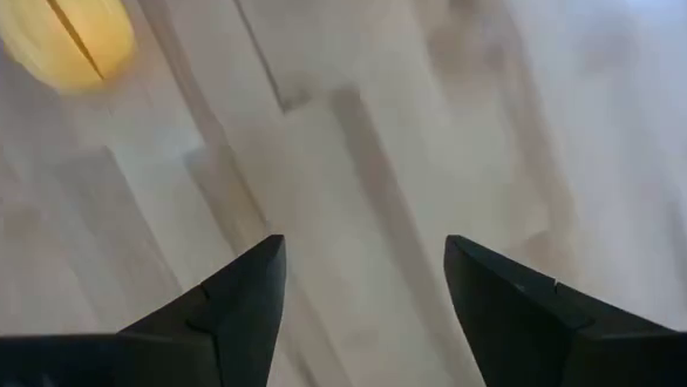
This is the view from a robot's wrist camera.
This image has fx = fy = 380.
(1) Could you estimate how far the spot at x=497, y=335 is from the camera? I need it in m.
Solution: 0.081 m.
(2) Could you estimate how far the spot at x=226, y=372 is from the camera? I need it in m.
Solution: 0.063 m.
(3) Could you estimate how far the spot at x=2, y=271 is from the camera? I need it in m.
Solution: 0.188 m.
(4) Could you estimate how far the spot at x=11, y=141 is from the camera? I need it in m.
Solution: 0.182 m.
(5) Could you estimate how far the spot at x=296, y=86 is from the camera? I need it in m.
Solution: 0.204 m.
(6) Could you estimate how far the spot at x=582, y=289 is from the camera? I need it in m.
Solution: 0.250 m.
